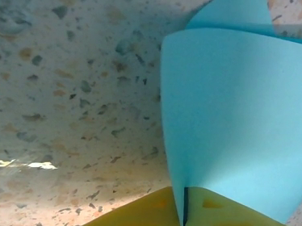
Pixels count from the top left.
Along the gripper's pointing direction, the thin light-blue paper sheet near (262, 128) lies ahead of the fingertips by 1.2 cm.
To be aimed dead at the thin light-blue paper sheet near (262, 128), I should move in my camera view up.
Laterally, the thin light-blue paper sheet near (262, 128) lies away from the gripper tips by 2.3 cm right.
